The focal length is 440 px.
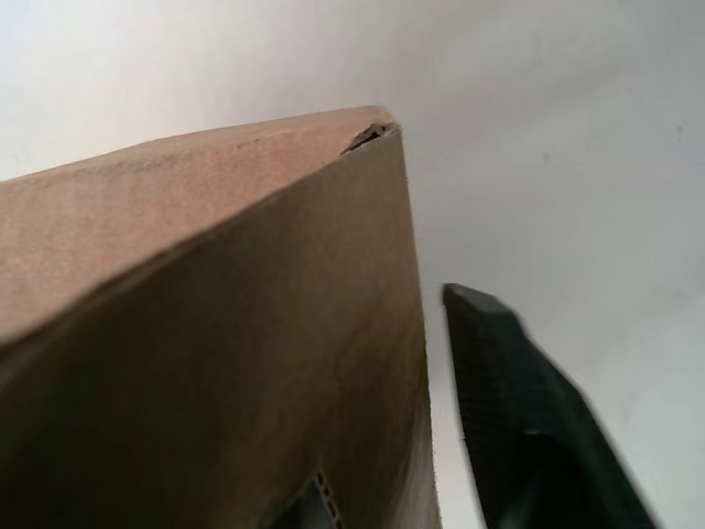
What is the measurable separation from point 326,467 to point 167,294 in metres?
0.031

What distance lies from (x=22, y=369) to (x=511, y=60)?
6.45 inches

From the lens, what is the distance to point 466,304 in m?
0.076

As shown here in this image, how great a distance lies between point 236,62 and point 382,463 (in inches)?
5.40

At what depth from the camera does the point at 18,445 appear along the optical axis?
1.57 inches

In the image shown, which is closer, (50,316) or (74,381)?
(74,381)

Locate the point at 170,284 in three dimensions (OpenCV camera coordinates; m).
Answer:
(-0.025, 0.003, 0.058)

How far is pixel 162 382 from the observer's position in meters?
0.049

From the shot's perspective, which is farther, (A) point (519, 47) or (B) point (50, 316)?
(A) point (519, 47)

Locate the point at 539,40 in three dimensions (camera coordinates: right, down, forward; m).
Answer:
(0.066, -0.079, 0.152)

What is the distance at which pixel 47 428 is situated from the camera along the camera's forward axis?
0.042m

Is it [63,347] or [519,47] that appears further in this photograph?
[519,47]

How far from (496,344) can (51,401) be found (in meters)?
0.059

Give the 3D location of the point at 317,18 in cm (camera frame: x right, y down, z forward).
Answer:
(-1.2, -8.6, 15.1)

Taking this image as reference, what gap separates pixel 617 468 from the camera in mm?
57

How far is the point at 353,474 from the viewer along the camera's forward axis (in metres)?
0.062

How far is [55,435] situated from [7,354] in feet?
0.069

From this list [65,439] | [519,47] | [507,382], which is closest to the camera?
[65,439]

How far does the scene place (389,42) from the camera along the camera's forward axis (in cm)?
15.2

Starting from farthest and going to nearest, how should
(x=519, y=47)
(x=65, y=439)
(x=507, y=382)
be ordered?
(x=519, y=47) → (x=507, y=382) → (x=65, y=439)

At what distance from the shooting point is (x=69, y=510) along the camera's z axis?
40 mm

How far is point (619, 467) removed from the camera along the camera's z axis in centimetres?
5.7
